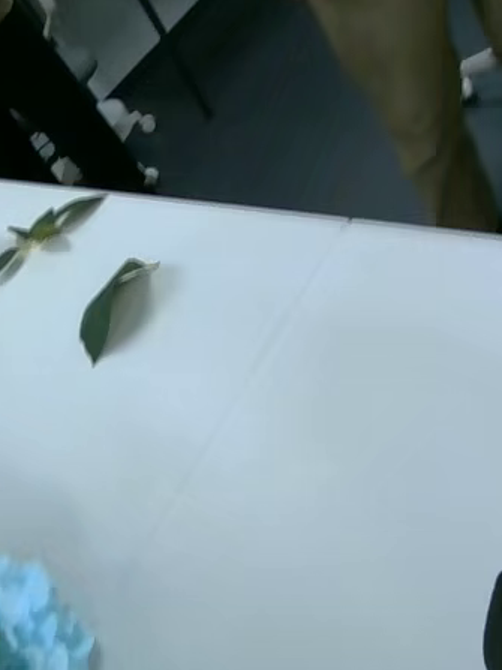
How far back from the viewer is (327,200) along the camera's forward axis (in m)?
1.61

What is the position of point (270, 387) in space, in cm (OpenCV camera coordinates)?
(1.3, 3.7, 42.2)

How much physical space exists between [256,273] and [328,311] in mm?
84

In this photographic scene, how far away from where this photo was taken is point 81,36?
246.9 cm

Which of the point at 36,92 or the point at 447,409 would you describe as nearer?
the point at 447,409

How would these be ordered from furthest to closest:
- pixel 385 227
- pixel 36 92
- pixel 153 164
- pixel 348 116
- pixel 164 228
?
pixel 153 164 > pixel 348 116 > pixel 36 92 > pixel 164 228 > pixel 385 227

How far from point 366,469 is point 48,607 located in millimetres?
207

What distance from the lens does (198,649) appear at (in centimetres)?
33.9

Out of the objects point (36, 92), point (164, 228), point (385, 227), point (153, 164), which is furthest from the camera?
point (153, 164)

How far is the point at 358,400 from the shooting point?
38.7cm

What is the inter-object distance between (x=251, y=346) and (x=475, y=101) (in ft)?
4.71

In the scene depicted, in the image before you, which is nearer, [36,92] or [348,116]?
[36,92]

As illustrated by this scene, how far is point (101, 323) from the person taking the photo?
0.53 m

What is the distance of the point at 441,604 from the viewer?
303 mm

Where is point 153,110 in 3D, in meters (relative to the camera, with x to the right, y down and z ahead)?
(-0.412, -0.953, 2.424)

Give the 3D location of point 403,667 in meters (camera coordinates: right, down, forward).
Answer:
(0.073, 0.159, 0.294)

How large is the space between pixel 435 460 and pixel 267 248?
23.7cm

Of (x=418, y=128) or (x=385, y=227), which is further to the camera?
(x=418, y=128)

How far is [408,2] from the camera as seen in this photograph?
0.74 m

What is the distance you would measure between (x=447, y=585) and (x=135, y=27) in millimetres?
2871

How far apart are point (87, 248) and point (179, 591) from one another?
0.40m

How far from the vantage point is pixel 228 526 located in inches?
14.73

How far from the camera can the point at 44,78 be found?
1450 mm
